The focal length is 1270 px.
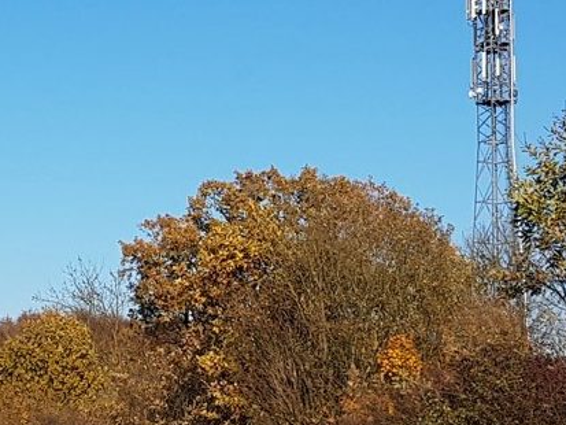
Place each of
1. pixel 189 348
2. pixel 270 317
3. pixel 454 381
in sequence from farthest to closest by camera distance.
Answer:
pixel 189 348, pixel 270 317, pixel 454 381

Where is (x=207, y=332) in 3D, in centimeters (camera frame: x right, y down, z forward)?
(-195, 311, 3283)

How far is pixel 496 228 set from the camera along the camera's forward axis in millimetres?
42460

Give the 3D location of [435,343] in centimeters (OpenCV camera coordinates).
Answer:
(310, 267, 2599)

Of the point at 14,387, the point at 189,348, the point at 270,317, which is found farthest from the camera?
the point at 14,387

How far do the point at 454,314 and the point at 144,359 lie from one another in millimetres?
12554

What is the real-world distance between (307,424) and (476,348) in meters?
9.16

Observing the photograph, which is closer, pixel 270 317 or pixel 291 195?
pixel 270 317

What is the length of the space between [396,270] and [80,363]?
95.0 feet

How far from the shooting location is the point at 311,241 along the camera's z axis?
1083 inches

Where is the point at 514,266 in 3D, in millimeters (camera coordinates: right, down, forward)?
(5700, 1347, 31609)

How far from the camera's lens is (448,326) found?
2605 cm

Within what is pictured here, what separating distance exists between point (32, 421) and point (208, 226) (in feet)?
34.7

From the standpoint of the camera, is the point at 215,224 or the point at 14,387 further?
the point at 14,387

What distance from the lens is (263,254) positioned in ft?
105

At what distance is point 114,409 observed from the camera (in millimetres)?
37019

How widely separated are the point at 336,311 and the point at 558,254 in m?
6.67

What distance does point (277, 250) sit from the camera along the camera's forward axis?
2945 centimetres

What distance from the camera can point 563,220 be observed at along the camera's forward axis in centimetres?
3102

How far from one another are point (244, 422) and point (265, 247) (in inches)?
173

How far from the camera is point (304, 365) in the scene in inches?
1031

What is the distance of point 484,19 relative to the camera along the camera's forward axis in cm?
4653
